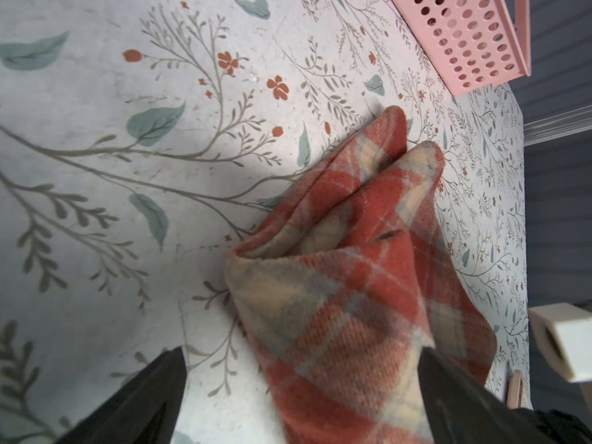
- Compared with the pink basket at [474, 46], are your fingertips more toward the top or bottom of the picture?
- Bottom.
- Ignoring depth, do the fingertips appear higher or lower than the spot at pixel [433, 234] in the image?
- Lower.
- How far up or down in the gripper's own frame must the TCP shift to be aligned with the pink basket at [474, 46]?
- 12.8 cm up.
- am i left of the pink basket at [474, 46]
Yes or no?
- yes
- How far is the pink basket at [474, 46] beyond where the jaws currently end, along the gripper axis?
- Approximately 27.9 cm.
